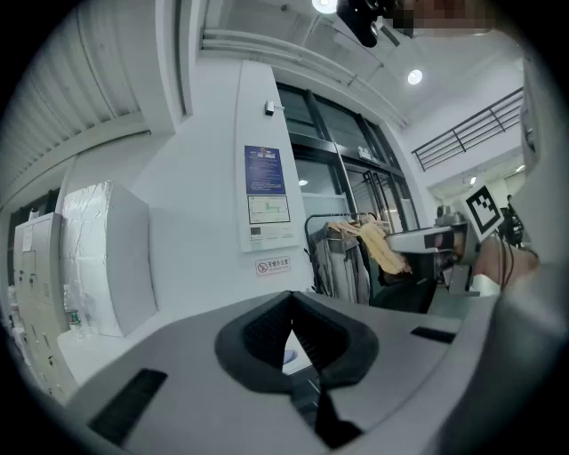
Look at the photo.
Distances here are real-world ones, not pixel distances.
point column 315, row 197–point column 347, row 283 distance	105.5 centimeters
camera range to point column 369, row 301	87.1 centimeters
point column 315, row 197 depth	163.0 centimeters
